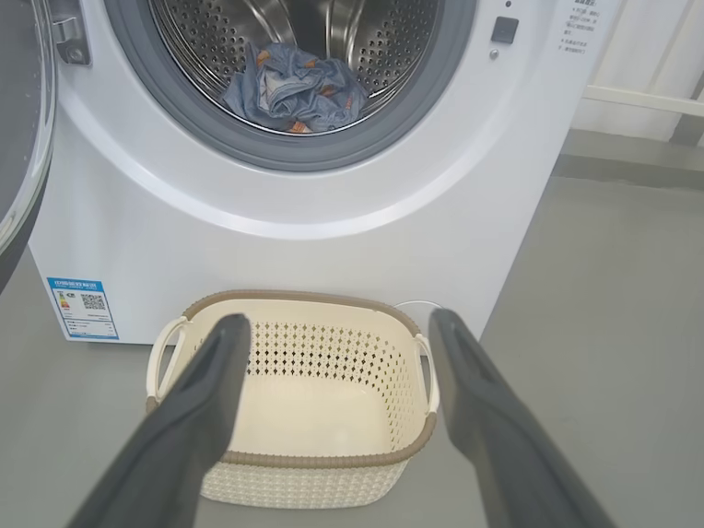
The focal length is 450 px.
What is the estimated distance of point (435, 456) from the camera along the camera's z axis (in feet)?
1.782

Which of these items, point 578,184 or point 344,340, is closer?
point 344,340

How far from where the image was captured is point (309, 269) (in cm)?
53.2

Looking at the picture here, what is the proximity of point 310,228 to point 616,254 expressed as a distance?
78.6 cm

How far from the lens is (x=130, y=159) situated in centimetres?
44.0

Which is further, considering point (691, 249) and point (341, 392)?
point (691, 249)

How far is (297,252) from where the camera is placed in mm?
514

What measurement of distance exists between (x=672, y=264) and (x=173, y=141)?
1034mm

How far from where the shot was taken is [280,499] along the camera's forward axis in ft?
1.439

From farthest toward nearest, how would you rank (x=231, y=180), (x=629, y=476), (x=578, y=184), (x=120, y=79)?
(x=578, y=184), (x=629, y=476), (x=231, y=180), (x=120, y=79)

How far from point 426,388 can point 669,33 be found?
1.331 meters

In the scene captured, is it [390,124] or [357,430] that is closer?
[390,124]

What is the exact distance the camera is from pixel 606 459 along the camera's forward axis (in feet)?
1.860

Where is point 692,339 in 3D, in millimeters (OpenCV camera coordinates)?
(595, 133, 773)

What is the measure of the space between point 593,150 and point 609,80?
0.205 metres

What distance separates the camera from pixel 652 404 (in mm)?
645

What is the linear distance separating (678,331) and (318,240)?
697mm

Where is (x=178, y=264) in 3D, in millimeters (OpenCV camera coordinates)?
(-200, 2, 514)

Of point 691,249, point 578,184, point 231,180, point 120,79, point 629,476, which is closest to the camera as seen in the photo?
point 120,79

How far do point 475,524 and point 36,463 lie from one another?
0.479 m

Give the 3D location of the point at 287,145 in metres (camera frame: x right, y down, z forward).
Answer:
(-0.067, -0.123, 0.459)

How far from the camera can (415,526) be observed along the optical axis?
480mm

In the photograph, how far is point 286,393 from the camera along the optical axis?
23.39 inches
